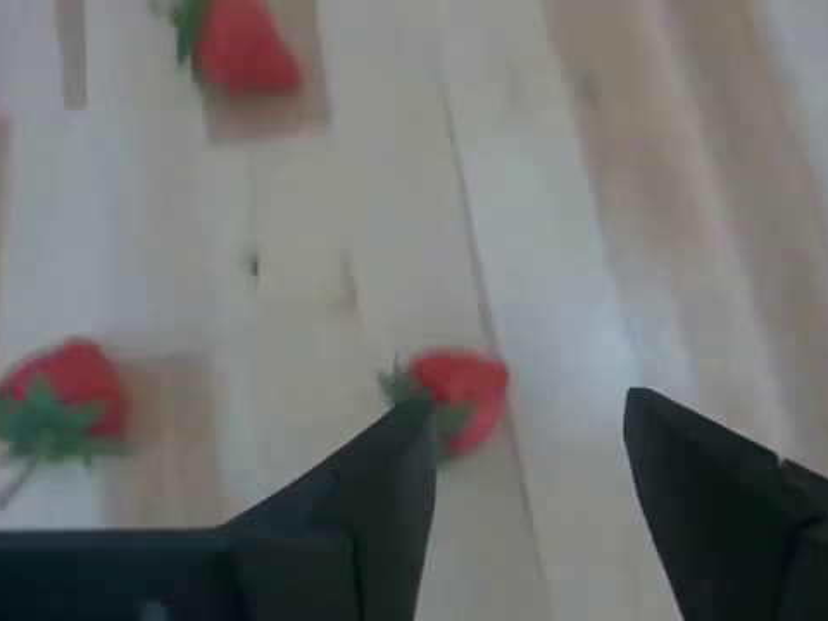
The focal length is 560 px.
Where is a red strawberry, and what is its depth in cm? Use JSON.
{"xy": [233, 49], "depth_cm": 19.0}
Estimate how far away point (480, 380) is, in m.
0.163
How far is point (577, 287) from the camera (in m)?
0.192
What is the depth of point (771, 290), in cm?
19.2
